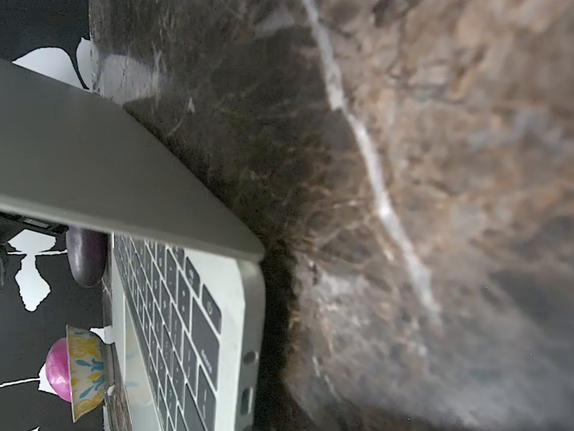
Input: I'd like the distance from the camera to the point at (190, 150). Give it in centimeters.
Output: 16.6 centimeters.
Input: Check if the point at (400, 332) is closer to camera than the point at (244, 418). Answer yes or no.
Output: yes
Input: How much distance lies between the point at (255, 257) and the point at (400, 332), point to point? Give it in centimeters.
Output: Straight line: 4.2 centimeters.
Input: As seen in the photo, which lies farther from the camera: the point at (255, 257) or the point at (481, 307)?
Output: The point at (255, 257), it's more distant.
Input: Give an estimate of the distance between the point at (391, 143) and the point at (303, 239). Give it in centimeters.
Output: Close to 3.2 centimeters.
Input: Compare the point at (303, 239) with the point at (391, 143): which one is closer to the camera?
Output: It looks like the point at (391, 143) is nearer.
